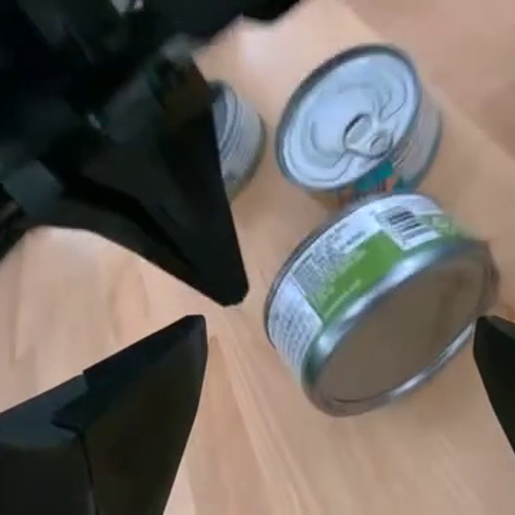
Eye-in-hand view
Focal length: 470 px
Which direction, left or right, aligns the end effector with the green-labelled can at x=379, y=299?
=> right
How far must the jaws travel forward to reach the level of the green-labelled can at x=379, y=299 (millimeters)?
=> 28
